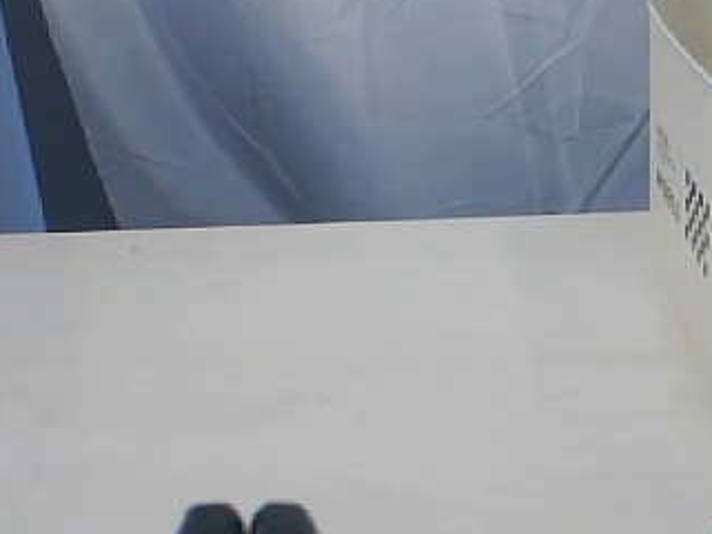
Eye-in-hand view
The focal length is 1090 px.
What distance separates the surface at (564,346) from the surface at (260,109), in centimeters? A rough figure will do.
About 42 centimeters apart.

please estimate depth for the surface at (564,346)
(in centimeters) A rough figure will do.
Looks like 56 centimeters.

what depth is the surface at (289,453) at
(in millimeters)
I'd say 484 millimeters.

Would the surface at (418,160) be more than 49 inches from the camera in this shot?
No.

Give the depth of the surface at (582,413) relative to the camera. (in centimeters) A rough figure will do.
The camera is 51 centimeters from the surface at (582,413).

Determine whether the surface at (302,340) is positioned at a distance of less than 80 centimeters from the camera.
Yes.

